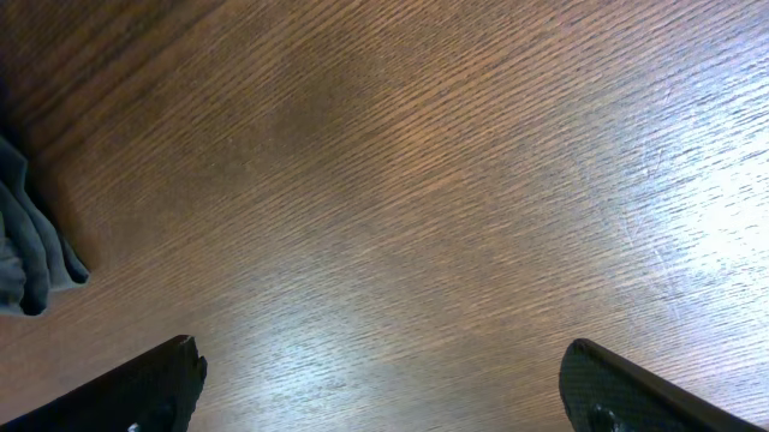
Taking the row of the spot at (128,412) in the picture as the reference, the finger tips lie above it.
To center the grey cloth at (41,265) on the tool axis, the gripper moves 0.198 metres to the left and 0.049 metres down.
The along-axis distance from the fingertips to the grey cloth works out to 0.118 metres.
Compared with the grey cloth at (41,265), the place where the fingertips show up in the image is lower.
